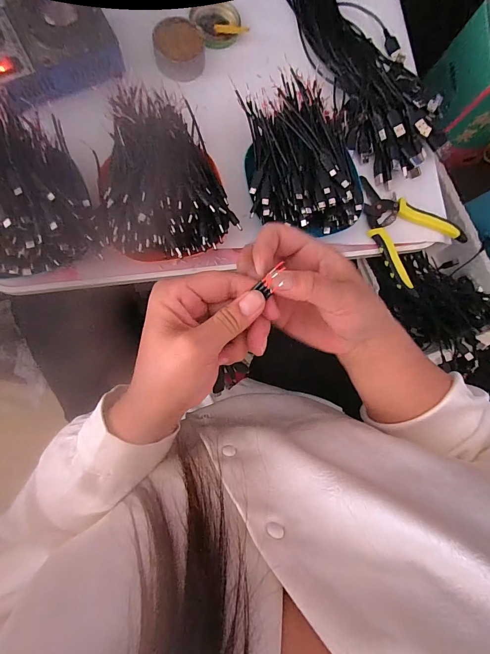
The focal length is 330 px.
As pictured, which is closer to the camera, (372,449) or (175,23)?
(372,449)

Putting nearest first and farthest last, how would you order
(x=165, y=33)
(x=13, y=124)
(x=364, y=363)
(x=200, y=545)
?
(x=200, y=545), (x=364, y=363), (x=13, y=124), (x=165, y=33)

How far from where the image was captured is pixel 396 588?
6.70 inches

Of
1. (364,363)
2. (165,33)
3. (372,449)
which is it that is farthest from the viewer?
(165,33)

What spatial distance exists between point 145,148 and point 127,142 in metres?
0.021

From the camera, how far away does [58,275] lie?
1.205 ft

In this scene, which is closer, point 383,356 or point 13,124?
point 383,356

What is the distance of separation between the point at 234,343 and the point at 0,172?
0.292 meters

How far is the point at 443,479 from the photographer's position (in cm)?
23.1

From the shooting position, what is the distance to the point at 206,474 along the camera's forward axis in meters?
0.242

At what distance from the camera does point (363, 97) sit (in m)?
0.423

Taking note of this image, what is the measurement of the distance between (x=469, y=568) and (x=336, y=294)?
164 mm

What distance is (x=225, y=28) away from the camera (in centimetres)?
43.6

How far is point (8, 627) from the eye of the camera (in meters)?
0.175

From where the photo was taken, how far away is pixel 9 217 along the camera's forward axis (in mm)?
307

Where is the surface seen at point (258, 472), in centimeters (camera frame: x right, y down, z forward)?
(1.0, 10.6, 24.0)

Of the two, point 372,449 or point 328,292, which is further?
point 372,449

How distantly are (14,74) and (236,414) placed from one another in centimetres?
43.2

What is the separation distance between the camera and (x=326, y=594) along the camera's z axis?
0.171 m

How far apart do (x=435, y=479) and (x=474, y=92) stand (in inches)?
27.84

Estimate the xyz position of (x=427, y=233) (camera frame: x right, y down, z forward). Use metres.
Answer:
(0.242, -0.124, 0.438)

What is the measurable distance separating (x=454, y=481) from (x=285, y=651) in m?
0.152

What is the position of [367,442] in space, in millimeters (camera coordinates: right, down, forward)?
(96, 91, 260)
